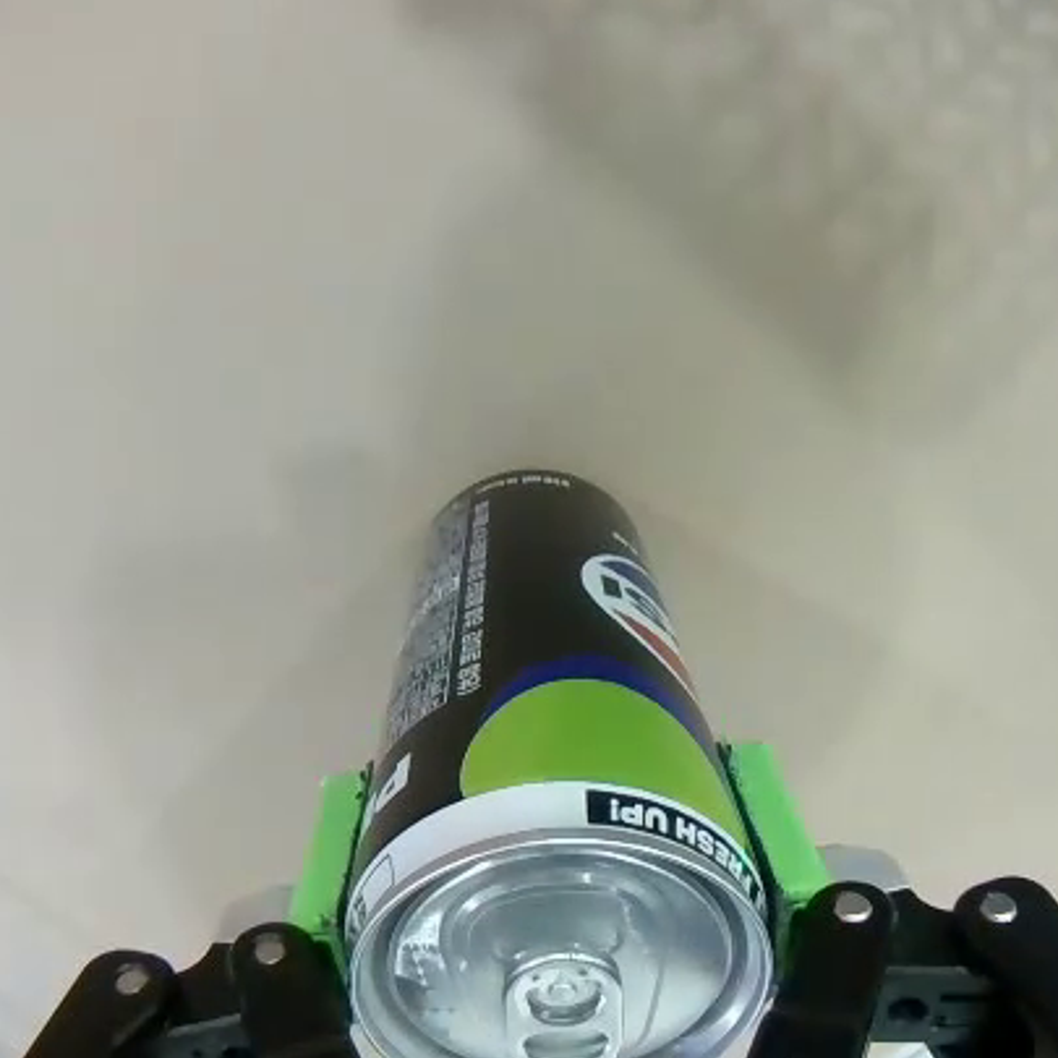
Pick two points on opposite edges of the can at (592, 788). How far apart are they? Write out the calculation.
Physical size: about 4.8 cm
Edges: (369, 788), (730, 788)
Apparent size = 730 - 369 = 361 px
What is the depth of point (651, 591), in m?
0.174
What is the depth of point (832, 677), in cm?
25.7
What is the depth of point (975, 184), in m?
0.206
